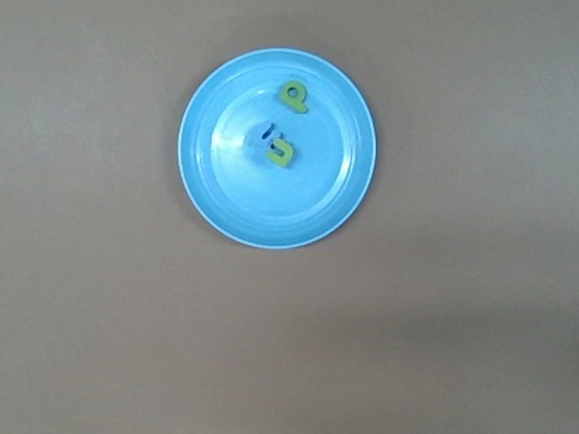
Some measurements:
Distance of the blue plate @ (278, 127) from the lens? 589 millimetres.
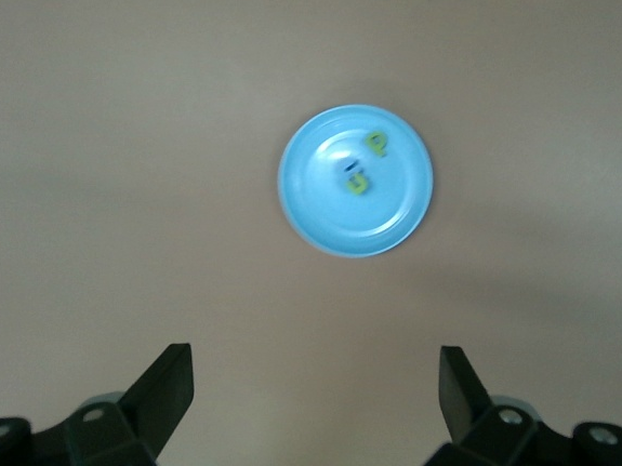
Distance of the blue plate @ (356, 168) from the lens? 559 millimetres.
